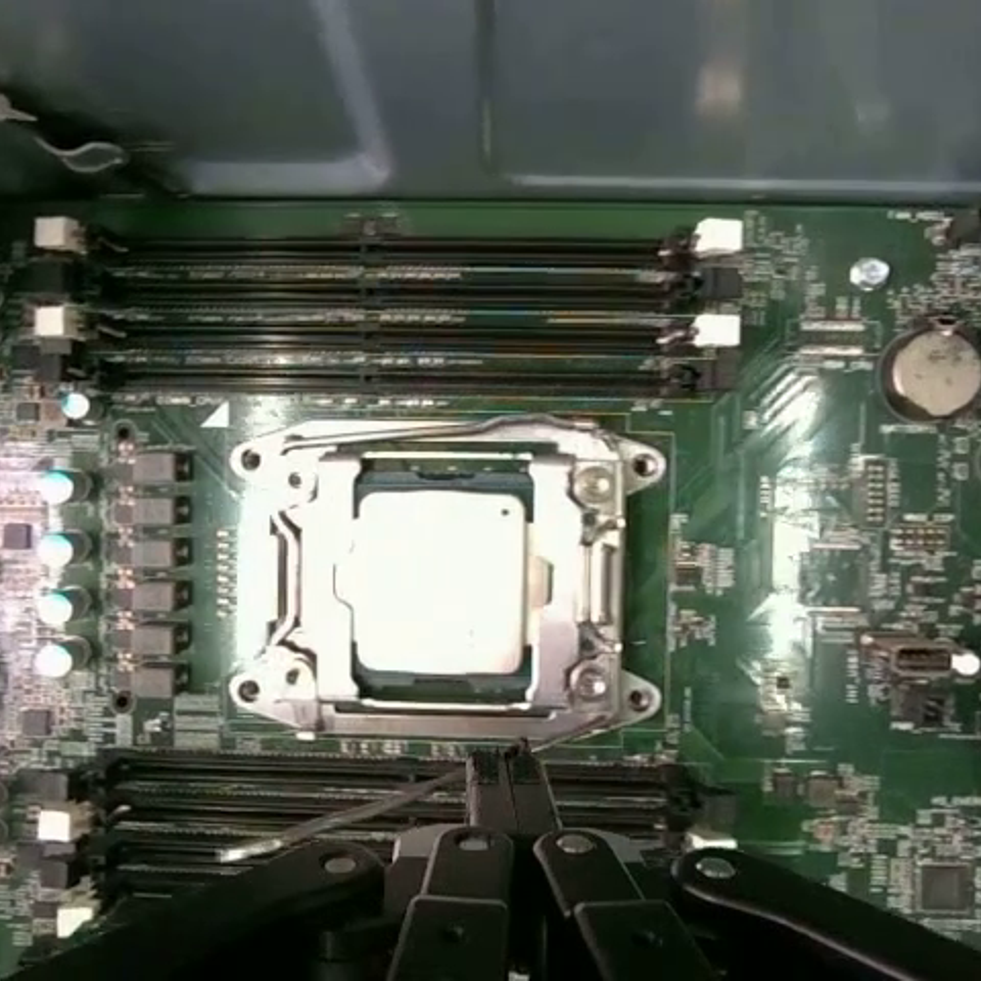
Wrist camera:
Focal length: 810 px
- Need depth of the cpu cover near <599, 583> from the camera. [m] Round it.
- I'd say 0.19 metres.
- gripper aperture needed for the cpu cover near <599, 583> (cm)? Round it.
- About 9 centimetres.
